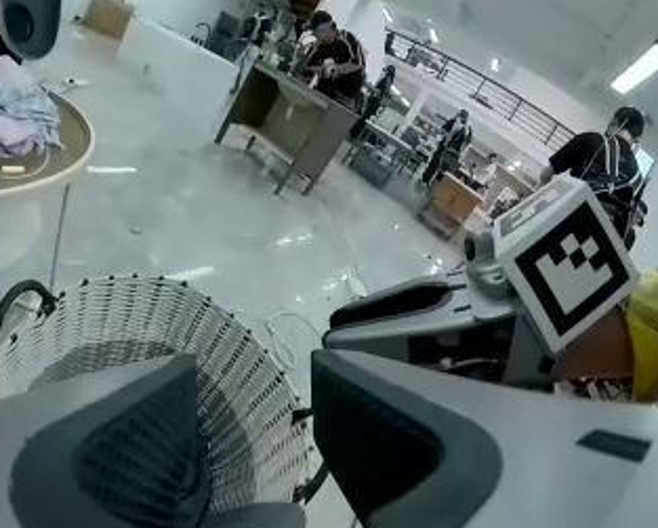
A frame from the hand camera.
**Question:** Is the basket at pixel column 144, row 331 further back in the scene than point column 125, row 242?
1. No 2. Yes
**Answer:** 1.

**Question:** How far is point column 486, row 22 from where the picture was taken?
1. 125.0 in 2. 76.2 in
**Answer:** 1.

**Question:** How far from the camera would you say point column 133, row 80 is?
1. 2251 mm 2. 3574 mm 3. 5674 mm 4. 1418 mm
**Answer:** 1.

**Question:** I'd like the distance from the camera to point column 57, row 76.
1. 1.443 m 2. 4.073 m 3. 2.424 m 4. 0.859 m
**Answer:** 1.

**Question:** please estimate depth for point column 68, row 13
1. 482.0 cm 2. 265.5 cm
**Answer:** 2.

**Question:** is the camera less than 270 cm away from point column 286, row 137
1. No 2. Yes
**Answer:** 2.

